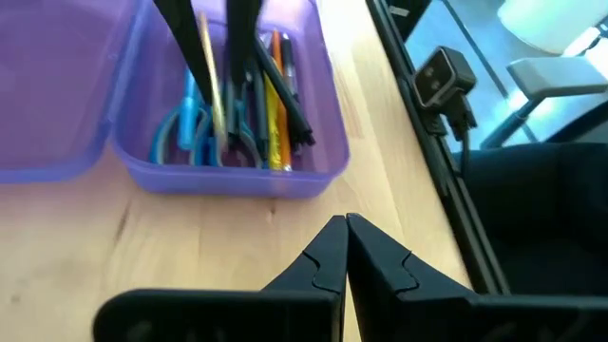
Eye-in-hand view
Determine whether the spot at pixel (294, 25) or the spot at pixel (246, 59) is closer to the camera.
The spot at pixel (246, 59).
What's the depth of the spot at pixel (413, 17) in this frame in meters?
0.693m.
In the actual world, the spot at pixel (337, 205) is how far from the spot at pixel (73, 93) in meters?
0.207m.
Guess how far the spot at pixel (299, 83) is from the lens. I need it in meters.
0.288m.
